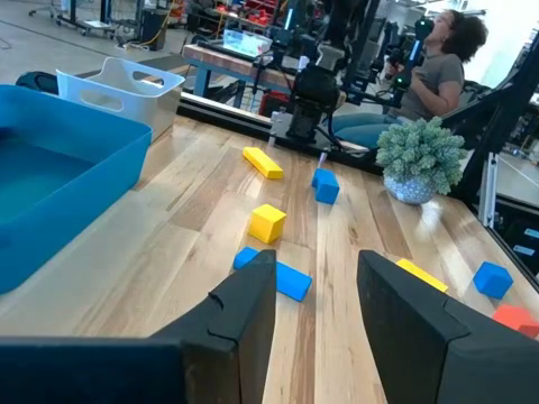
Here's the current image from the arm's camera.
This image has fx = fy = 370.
Question: Which gripper side, right or left, should face the blue block at pixel column 493, row 279 for a sideways push, as the camera sees it?
Answer: right

Question: Numbering them 1 and 2 from the left in this photo, which gets number 1, the yellow cube at pixel column 268, row 218 or the blue block at pixel column 493, row 279?
Answer: the yellow cube

Question: Treating the picture as a map oriented with north at the top, which is further south: the yellow cube at pixel column 268, row 218 or the blue block at pixel column 493, row 279?
Answer: the blue block

